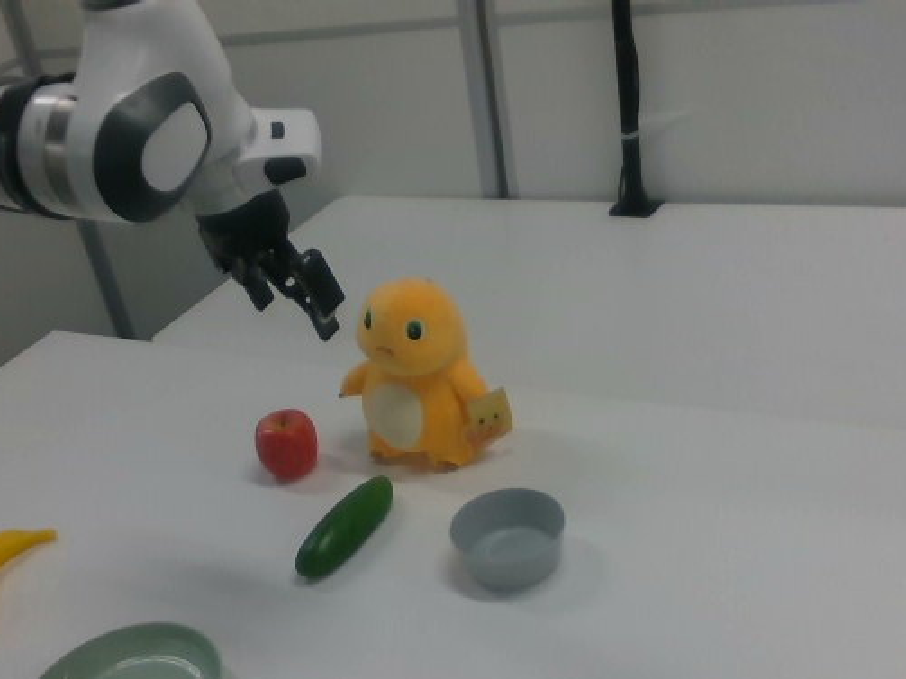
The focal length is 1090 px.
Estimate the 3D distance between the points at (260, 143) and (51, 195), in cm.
17.3
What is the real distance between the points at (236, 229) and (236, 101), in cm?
10.6
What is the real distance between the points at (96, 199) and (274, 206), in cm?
19.0
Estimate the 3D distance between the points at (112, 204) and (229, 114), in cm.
13.6
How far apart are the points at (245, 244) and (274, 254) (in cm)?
3.0
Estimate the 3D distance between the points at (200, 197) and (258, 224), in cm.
5.8
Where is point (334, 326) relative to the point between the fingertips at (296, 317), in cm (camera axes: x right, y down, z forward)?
3.9, 1.2, -3.9
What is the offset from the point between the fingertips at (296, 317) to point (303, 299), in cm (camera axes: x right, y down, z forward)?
1.4, -0.8, -7.2
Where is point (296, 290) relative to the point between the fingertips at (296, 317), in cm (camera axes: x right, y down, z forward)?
0.7, -1.6, -7.4
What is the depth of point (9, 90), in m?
0.806
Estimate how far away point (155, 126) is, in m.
0.759
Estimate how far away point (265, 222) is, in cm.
91.9
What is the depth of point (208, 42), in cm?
81.0
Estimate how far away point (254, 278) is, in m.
1.044
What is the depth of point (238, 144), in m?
0.858
